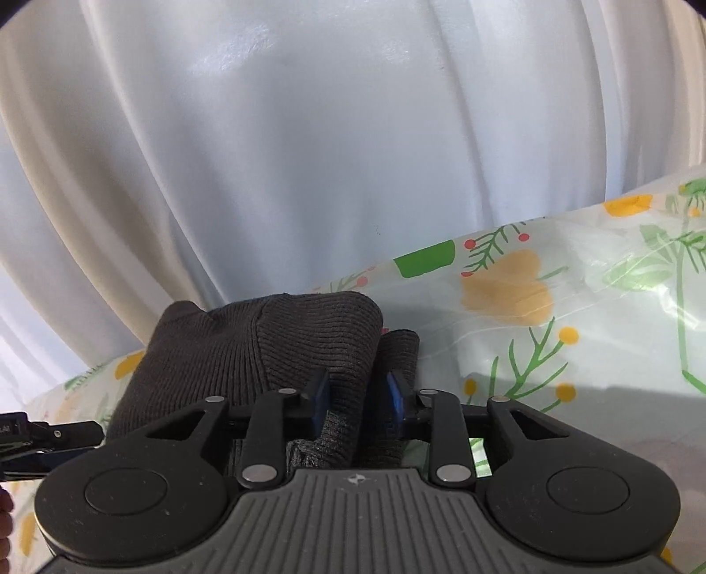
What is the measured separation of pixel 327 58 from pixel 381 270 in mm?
219

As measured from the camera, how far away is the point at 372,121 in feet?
0.979

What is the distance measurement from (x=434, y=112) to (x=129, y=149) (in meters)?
0.337

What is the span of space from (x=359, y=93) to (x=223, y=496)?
333 millimetres

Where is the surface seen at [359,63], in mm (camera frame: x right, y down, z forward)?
(2, -227, 258)

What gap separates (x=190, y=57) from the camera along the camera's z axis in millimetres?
229

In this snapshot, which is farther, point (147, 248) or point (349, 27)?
point (147, 248)

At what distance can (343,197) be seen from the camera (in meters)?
0.352

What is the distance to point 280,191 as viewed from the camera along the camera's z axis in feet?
1.114

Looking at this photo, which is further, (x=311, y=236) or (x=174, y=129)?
(x=311, y=236)

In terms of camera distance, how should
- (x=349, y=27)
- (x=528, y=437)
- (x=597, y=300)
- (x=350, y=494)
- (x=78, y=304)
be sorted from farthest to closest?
(x=78, y=304) → (x=349, y=27) → (x=597, y=300) → (x=528, y=437) → (x=350, y=494)

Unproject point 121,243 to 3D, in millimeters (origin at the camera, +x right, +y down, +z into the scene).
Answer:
(-293, -70, 327)

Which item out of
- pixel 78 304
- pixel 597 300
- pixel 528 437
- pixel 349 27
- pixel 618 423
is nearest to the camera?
pixel 528 437

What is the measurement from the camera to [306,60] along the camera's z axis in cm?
25.3

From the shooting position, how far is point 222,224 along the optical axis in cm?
35.0

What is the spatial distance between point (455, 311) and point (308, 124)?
0.229m

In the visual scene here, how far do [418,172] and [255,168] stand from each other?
0.175 meters

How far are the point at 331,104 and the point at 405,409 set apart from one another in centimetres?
29.9

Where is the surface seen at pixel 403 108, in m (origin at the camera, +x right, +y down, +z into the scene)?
(0.045, -0.191, 0.289)

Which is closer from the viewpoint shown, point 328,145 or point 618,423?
point 618,423

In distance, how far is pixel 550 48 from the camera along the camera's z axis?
219mm

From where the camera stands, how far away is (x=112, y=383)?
0.345 metres

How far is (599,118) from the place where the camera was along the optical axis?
26.3cm
